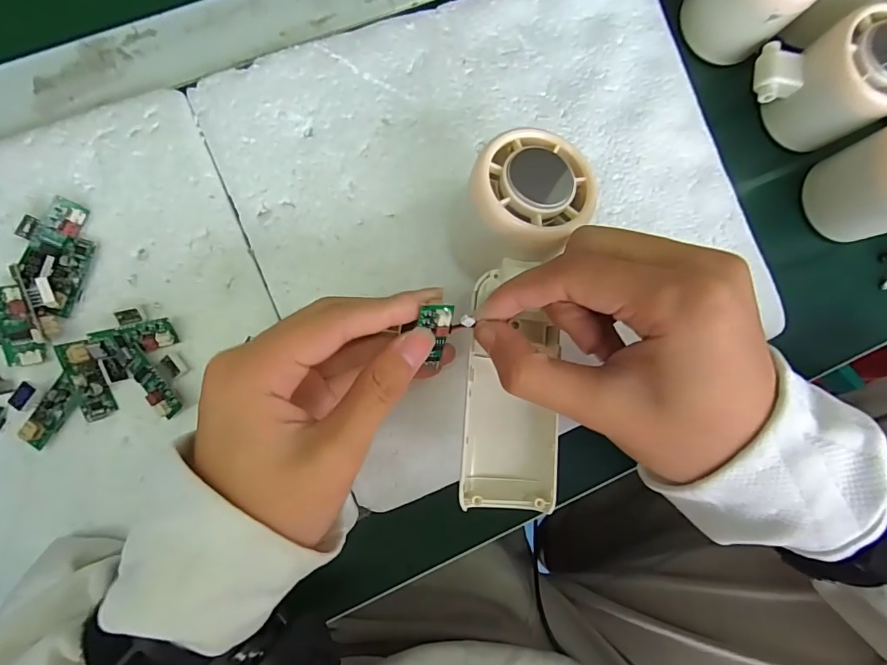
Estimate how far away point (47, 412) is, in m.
0.216
